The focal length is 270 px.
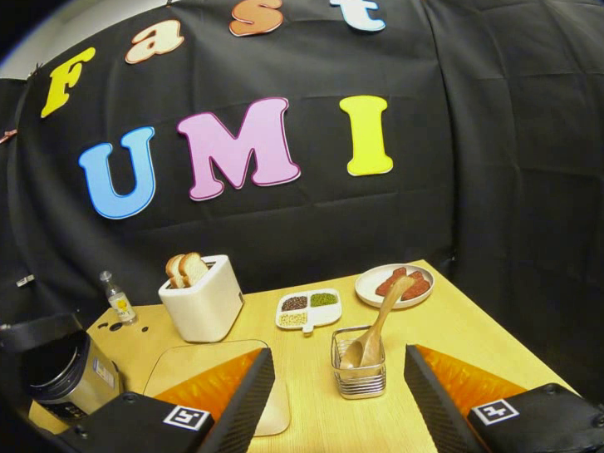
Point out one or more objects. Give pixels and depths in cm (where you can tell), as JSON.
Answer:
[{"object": "white toaster", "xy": [203, 302], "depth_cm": 50.8}, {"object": "small bottle", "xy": [116, 297], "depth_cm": 61.5}, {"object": "rice cooker", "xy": [68, 372]}, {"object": "wooden spoon", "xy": [375, 327], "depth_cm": 34.0}, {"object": "wooden table", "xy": [334, 443]}, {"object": "chopstick holder", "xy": [359, 364], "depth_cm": 31.9}]

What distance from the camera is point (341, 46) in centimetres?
75.2

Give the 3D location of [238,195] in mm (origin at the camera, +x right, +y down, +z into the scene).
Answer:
(-194, -105, 780)

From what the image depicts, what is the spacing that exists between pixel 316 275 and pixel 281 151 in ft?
1.513

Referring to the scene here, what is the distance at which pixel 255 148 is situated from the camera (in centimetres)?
75.9

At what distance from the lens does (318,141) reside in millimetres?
790

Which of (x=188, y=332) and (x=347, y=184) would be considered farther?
(x=347, y=184)

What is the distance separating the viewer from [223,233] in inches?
31.27

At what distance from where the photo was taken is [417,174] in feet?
2.862

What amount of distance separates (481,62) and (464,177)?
58.0cm

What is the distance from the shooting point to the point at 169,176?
2.421 feet

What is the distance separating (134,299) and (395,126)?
3.791 ft

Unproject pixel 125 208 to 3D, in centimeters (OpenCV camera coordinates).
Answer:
(-58.6, -7.1, 72.7)

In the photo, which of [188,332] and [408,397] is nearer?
[408,397]

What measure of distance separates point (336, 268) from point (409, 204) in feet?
1.186

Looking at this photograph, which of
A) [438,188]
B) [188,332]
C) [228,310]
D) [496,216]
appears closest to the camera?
[188,332]

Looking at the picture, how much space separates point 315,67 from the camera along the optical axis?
74.6cm

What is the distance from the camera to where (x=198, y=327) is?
509 mm
